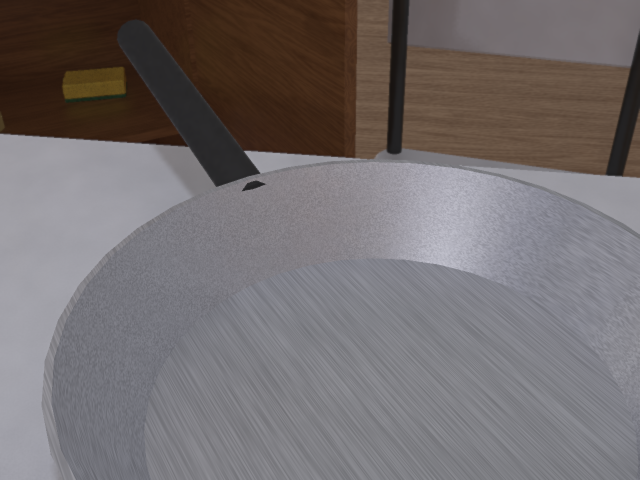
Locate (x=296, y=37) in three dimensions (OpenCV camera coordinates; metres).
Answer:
(-0.026, -0.220, 0.796)

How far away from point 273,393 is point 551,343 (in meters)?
0.12

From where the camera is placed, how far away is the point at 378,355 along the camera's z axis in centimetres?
30.7

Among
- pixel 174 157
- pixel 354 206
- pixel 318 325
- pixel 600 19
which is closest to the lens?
pixel 318 325

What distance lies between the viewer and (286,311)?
1.086 ft

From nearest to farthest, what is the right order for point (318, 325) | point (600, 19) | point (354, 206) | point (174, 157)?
point (318, 325) → point (354, 206) → point (174, 157) → point (600, 19)

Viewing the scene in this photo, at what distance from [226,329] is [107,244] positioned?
0.332ft

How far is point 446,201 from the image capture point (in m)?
0.36

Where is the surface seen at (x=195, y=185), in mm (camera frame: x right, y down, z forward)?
(-74, -32, 433)

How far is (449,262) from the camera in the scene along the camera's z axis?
0.36 m

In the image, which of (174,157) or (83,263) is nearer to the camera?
(83,263)

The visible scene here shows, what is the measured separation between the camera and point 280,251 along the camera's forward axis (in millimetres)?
354

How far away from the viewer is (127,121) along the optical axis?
3.858 ft

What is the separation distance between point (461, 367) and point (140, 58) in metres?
0.26

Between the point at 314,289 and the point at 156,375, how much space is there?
0.09 metres

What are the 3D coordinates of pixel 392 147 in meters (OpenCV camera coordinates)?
(0.131, -0.167, 1.327)

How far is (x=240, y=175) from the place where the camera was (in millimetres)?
351

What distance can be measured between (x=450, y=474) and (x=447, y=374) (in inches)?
1.93

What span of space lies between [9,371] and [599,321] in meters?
0.25

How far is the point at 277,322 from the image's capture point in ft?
1.07

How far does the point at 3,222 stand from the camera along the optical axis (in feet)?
1.32

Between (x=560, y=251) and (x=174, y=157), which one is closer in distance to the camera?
(x=560, y=251)

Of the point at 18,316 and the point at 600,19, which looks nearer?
the point at 18,316
